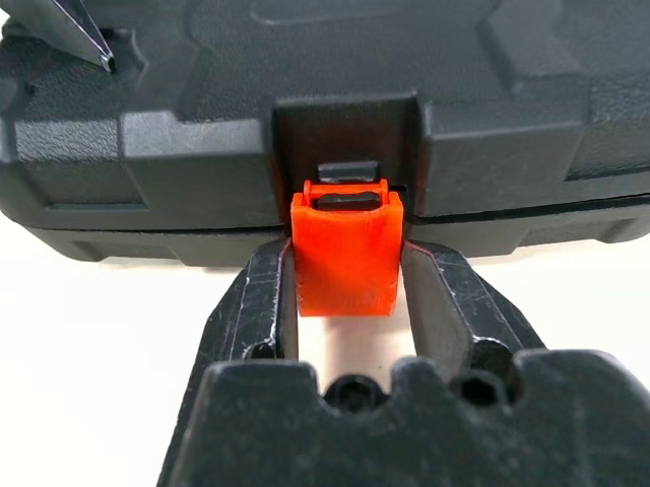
Q1. depth check: point column 276, row 131 vs point column 202, row 17, which is farther
a) point column 276, row 131 b) point column 202, row 17
A1. b) point column 202, row 17

Q2. Please tell me the depth of point column 45, row 99 as seen from the camera.
a) 20.8 centimetres b) 76.2 centimetres c) 39.8 centimetres d) 10.9 centimetres
A2. d) 10.9 centimetres

Q3. what is distance of point column 583, row 126 to the camera
a) 9.2 centimetres b) 4.6 centimetres c) 1.2 centimetres d) 2.3 centimetres
A3. a) 9.2 centimetres

Q4. Estimate the true distance between point column 45, row 99 and point column 564, row 213.
a) 37.3 centimetres b) 14.7 centimetres c) 23.4 centimetres d) 9.2 centimetres
A4. b) 14.7 centimetres

Q5. How far does point column 564, row 213 lie from the point of view of this shot?
a) 6.1 centimetres b) 11.0 centimetres
A5. b) 11.0 centimetres

Q6. Need depth of point column 267, row 83 from the camera.
a) 10.3 centimetres b) 2.3 centimetres c) 1.1 centimetres d) 4.9 centimetres
A6. a) 10.3 centimetres

